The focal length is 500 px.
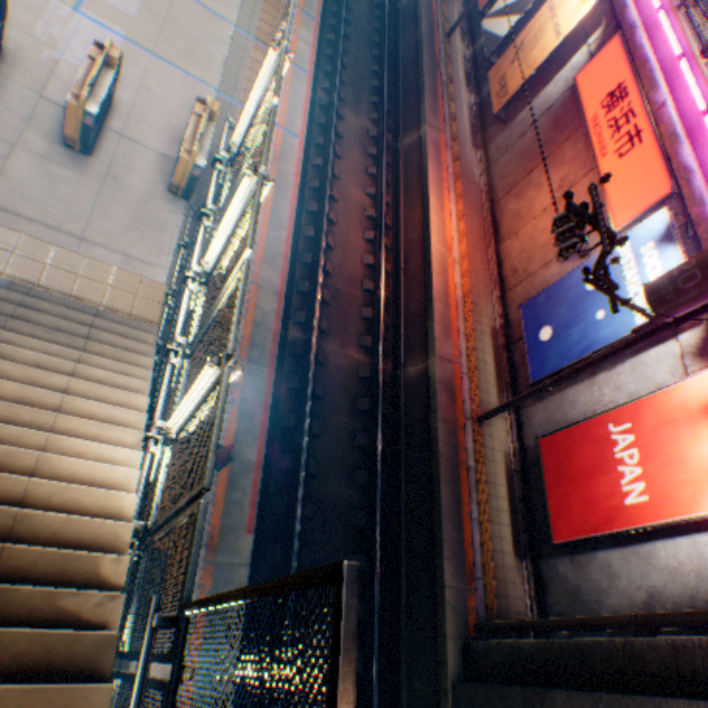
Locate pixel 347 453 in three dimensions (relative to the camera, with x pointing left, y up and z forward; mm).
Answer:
(135, -2532, 12237)

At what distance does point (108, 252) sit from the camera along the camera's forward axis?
1004cm

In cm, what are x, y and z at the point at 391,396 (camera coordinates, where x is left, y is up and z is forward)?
(-109, -126, 1410)

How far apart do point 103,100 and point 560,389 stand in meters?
12.1

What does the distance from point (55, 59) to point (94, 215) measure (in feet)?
12.8

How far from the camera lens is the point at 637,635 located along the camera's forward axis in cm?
745

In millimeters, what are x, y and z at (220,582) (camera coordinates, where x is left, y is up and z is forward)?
(2269, -3927, 8258)

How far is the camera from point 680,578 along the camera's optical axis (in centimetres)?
890

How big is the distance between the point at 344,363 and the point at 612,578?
814cm

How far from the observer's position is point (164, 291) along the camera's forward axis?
10.3 metres

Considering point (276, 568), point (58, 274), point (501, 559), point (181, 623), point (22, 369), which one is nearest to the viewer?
point (181, 623)

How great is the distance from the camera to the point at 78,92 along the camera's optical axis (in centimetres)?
982

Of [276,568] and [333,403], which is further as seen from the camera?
[333,403]

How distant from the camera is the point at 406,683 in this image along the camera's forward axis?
10109 mm

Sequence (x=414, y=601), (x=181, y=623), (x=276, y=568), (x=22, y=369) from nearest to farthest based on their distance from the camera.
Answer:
(x=181, y=623), (x=22, y=369), (x=276, y=568), (x=414, y=601)

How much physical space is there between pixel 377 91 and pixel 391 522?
16753 millimetres

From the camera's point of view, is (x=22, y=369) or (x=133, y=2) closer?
(x=22, y=369)

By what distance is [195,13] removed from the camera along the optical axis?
14.7 metres

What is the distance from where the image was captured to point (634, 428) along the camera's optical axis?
10.1 metres

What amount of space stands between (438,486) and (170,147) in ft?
32.9

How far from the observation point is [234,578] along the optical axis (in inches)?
331

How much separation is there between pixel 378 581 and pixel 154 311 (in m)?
7.35

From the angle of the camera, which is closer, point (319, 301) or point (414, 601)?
point (414, 601)
